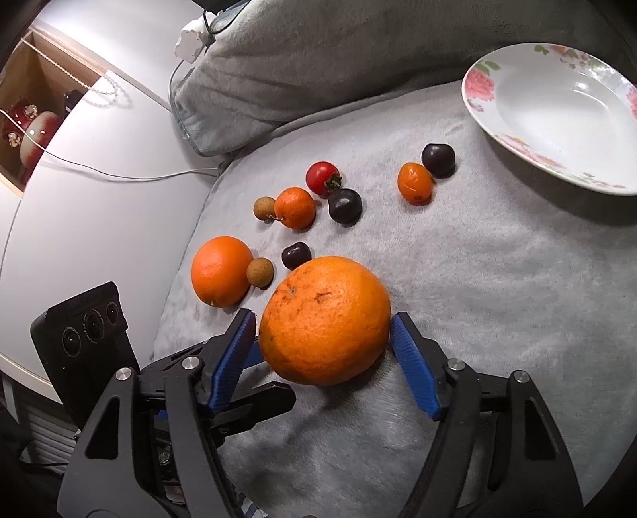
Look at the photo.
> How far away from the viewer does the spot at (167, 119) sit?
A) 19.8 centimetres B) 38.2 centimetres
B
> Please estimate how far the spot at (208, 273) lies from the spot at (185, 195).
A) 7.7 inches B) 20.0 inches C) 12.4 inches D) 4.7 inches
C
